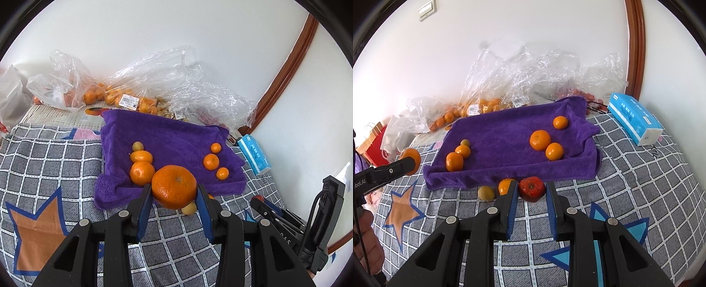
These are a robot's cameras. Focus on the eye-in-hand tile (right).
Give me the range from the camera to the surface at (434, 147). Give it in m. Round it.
0.34m
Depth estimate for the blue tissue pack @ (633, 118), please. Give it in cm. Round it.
24cm
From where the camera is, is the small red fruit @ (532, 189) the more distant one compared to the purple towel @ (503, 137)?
nope
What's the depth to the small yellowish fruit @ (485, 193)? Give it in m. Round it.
0.20m
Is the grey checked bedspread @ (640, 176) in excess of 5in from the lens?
yep
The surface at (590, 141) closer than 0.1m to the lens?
nope
